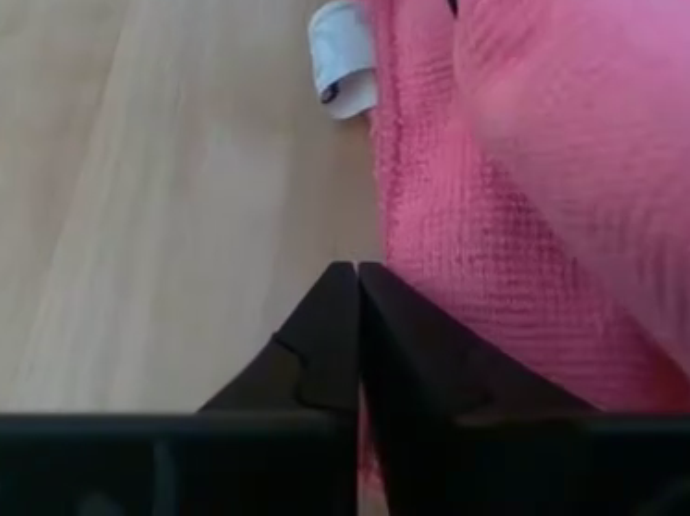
Straight-line distance, the pink towel seen at column 633, row 172 to the white tag seen at column 341, row 34? I need it in inches. A rough figure will do. Format: JSON

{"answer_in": 3}

The white tag, length end to end? I need it in inches. A rough figure will do. Format: JSON

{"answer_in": 1}

Tell me: the white tag or the pink towel, which is nearer the camera? Format: JSON

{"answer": "pink towel"}

